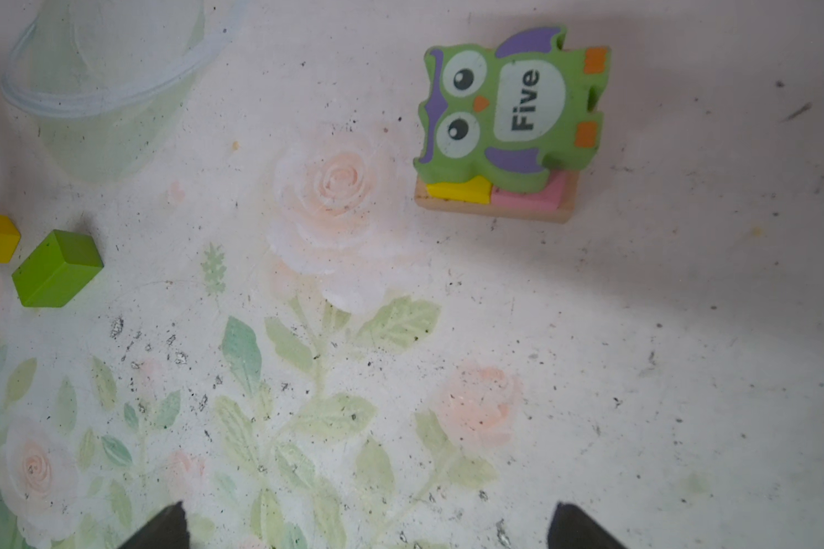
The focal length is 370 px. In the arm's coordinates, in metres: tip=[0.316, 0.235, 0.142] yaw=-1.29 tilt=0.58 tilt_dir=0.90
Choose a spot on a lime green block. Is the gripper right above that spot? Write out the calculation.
Lime green block: at (64, 263)
Where the gripper would land: (445, 404)
Gap right in the picture ≈ -0.280 m
Gap up in the picture ≈ 0.087 m
Picture right, in the arm's axes = (cos(yaw), sin(yaw)) = (cos(-1.29), sin(-1.29)) = (0.277, -0.961)
Picture up, in the arm's axes = (-sin(yaw), cos(yaw)) = (0.961, 0.277)
Move = gap right × picture right + gap up × picture up = -0.280 × (0.277, -0.961) + 0.087 × (0.961, 0.277) = (0.006, 0.293) m
Goal = tip + move = (0.316, 0.235) + (0.006, 0.293) = (0.322, 0.528) m
Distance to move = √(0.006² + 0.293²) = 0.293 m
Lined up (within 0.02 m)? 0.293 ≥ 0.02, so no
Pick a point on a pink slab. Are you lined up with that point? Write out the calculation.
Pink slab: at (543, 201)
Where the gripper would land: (445, 404)
Gap right in the picture ≈ 0.048 m
Gap up in the picture ≈ 0.095 m
Picture right, in the arm's axes = (cos(yaw), sin(yaw)) = (cos(-1.29), sin(-1.29)) = (0.277, -0.961)
Picture up, in the arm's axes = (-sin(yaw), cos(yaw)) = (0.961, 0.277)
Move = gap right × picture right + gap up × picture up = 0.048 × (0.277, -0.961) + 0.095 × (0.961, 0.277) = (0.105, -0.020) m
Goal = tip + move = (0.316, 0.235) + (0.105, -0.020) = (0.421, 0.215) m
Distance to move = √(0.105² + (-0.020)²) = 0.107 m
Lined up (within 0.02 m)? 0.107 ≥ 0.02, so no
